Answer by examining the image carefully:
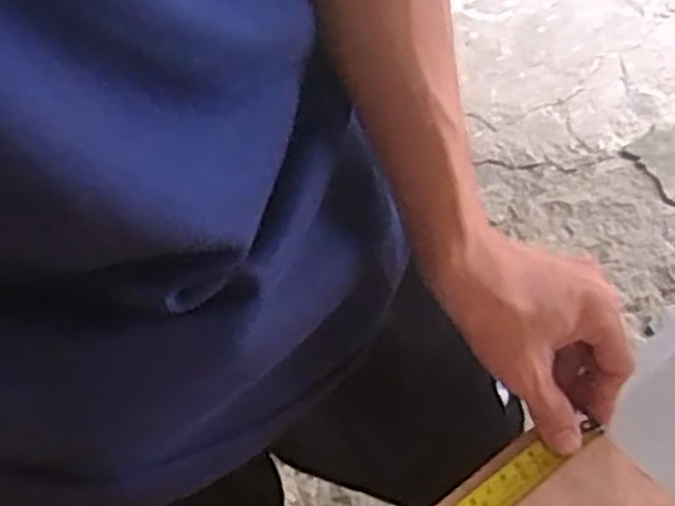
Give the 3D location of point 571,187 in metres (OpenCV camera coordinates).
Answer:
(0.473, -0.132, 1.684)

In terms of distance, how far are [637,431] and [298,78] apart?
26.4 cm

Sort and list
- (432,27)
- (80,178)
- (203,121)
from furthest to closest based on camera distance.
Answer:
(432,27)
(203,121)
(80,178)

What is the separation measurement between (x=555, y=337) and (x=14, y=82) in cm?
27.5

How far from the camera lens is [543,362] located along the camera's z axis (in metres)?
0.420

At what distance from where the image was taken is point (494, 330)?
411 millimetres

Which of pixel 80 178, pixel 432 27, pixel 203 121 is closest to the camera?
pixel 80 178

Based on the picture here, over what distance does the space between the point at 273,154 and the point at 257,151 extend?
0.013m

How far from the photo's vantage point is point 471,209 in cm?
41.5

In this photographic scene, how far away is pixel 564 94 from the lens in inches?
73.26

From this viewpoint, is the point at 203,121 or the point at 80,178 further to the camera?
the point at 203,121

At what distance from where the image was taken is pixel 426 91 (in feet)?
1.294

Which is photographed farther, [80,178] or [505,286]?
[505,286]

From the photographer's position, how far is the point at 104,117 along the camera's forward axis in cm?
26.7

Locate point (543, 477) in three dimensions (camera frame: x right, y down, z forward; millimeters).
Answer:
(106, 113, 441)

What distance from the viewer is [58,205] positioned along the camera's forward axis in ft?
0.872

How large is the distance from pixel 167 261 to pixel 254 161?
2.07 inches

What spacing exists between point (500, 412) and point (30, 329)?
405 mm

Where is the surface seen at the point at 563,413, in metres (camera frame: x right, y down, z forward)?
(0.115, 0.080, 0.434)

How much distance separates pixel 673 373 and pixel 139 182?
0.335 m

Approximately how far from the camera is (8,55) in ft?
0.762

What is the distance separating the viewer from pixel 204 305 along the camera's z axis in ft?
1.144

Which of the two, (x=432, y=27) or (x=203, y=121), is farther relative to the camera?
(x=432, y=27)
